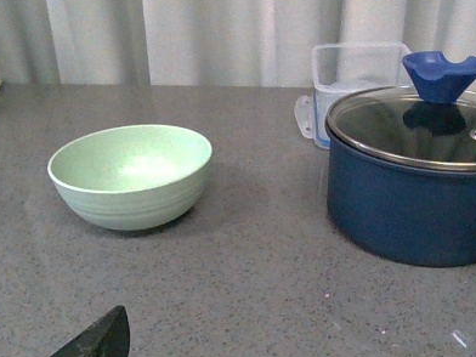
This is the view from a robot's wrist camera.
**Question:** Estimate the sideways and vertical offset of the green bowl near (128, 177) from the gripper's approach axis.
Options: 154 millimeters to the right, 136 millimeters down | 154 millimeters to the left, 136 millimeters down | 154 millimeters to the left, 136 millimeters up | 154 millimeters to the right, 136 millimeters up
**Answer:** 154 millimeters to the left, 136 millimeters down

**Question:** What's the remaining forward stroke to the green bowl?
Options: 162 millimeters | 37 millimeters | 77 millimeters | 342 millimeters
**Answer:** 342 millimeters

